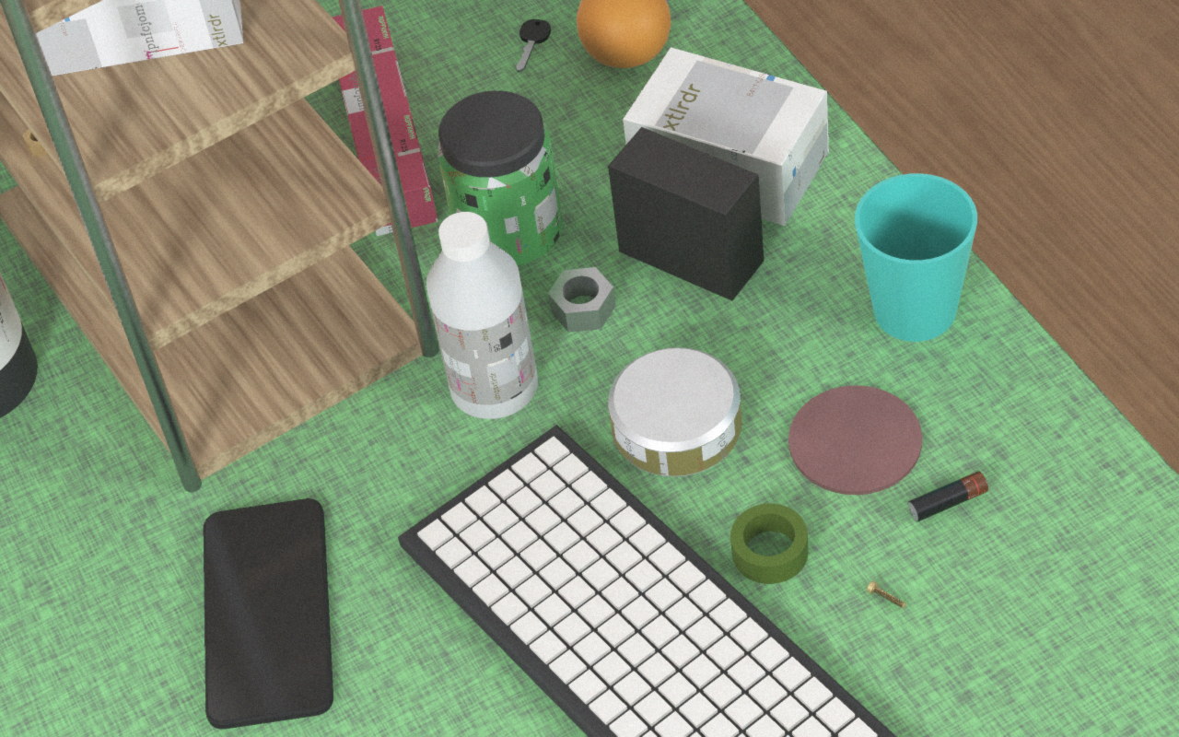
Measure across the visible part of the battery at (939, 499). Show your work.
Physical span ≈ 5.3 cm
Edges: (910, 512), (985, 480)
Apparent span = sqrt((985 - 910)^2 + (512 - 480)^2) = 82 px
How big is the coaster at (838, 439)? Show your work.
Physical span ≈ 8.5 cm
Edges: (788, 439), (921, 439)
Apparent span = 921 - 788 = 133 px
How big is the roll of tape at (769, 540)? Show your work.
Physical span ≈ 5.1 cm
Edges: (769, 504), (769, 583)
Apparent span = 583 - 504 = 79 px
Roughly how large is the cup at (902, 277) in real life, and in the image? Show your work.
Physical span ≈ 10.9 cm
Edges: (889, 334), (926, 174)
Apparent span = sqrt((926 - 889)^2 + (334 - 174)^2) = 164 px
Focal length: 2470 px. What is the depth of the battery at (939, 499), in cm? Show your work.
Depth = focal length * physical span / apparent span = 2470 * 5.3 / 82 = 159.6 cm
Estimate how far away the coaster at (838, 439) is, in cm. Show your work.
Depth = focal length * physical span / apparent span = 2470 * 8.5 / 133 = 157.9 cm
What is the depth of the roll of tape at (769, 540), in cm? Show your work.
Depth = focal length * physical span / apparent span = 2470 * 5.1 / 79 = 159.5 cm
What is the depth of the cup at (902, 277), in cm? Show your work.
Depth = focal length * physical span / apparent span = 2470 * 10.9 / 164 = 164.2 cm
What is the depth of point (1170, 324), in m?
2.613
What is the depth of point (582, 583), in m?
1.520
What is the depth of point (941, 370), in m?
1.618
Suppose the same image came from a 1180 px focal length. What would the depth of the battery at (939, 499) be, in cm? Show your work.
Depth = focal length * physical span / apparent span = 1180 * 5.3 / 82 = 76.3 cm
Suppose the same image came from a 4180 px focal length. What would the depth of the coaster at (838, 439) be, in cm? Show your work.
Depth = focal length * physical span / apparent span = 4180 * 8.5 / 133 = 267.1 cm
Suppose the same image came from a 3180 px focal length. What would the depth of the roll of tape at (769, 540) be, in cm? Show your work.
Depth = focal length * physical span / apparent span = 3180 * 5.1 / 79 = 205.3 cm
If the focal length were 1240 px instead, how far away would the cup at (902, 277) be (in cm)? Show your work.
Depth = focal length * physical span / apparent span = 1240 * 10.9 / 164 = 82.4 cm
